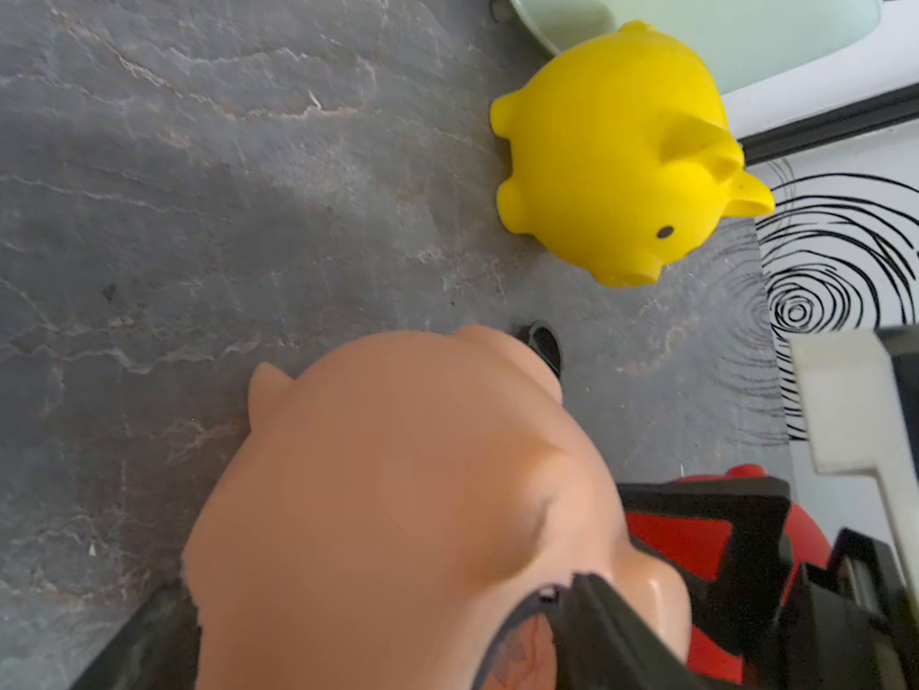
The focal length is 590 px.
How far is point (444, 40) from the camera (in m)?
0.307
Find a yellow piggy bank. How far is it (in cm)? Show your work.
Pixel: (622, 187)
Opposite edges: (553, 61), (674, 261)
Apparent span = √((674 − 553)² + (261 − 61)²) = 234 px
Real span ≈ 10.8 cm
Depth = focal length × real span ÷ apparent span = 590 × 10.8 ÷ 234 = 27.2 cm
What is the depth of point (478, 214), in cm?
30.1
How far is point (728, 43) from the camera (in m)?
0.345
